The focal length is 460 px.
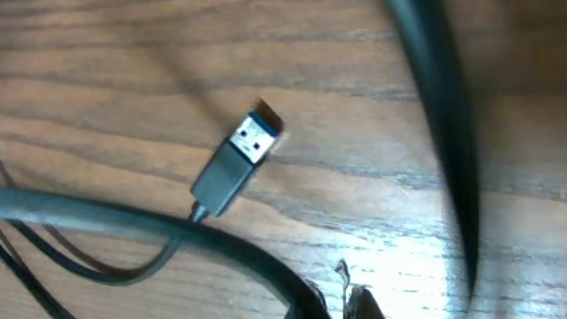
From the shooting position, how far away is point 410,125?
0.433 feet

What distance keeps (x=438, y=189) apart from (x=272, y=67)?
0.064 m

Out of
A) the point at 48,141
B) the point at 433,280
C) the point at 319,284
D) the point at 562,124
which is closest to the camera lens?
the point at 562,124

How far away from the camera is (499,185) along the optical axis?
0.124m

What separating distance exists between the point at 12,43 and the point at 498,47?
19.2cm

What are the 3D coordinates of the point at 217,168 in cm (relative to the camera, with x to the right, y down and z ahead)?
(-2.2, 0.3, 16.3)

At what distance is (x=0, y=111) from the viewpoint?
21.9cm

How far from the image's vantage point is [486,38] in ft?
0.384

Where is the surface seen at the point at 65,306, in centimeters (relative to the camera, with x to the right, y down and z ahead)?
(-10.5, 7.2, 23.2)

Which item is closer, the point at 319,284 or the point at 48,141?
the point at 319,284

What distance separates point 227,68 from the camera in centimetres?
15.7

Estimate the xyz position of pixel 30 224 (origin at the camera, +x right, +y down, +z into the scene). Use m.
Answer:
(-0.119, 0.031, 0.228)

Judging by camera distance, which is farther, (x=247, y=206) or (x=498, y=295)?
(x=247, y=206)

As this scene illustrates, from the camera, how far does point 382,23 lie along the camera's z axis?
0.129 m

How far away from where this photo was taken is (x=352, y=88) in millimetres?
138

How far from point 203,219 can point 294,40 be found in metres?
0.076

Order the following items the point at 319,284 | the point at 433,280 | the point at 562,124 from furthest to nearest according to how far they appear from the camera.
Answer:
the point at 319,284 → the point at 433,280 → the point at 562,124

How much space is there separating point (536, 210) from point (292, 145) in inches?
2.99

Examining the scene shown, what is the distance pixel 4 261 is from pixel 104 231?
3.15 inches

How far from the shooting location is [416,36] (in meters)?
0.125

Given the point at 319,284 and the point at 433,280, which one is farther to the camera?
the point at 319,284

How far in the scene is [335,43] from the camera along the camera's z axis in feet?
0.450
